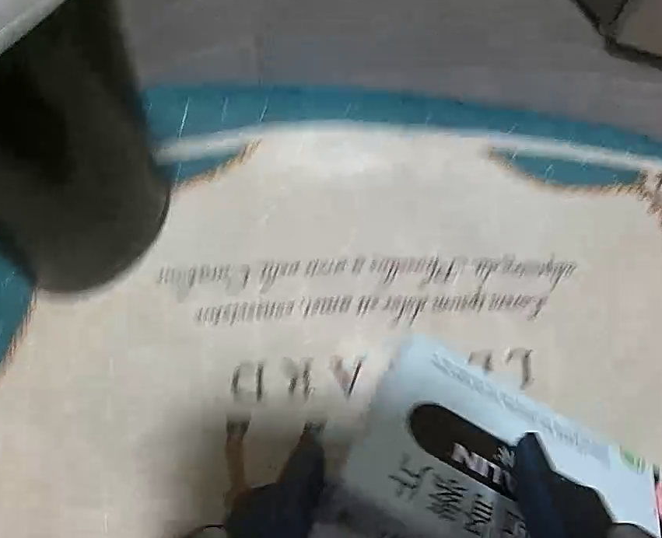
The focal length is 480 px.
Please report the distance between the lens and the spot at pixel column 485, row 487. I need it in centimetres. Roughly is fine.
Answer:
11 cm
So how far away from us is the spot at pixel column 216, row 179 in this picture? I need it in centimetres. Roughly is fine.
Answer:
20 cm
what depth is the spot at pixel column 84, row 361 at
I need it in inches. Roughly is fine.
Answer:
6 in
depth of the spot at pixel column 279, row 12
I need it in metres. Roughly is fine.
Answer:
0.64 m
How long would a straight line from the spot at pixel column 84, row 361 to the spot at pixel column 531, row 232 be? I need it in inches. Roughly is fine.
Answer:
7 in
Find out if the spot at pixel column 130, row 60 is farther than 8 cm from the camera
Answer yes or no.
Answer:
Yes
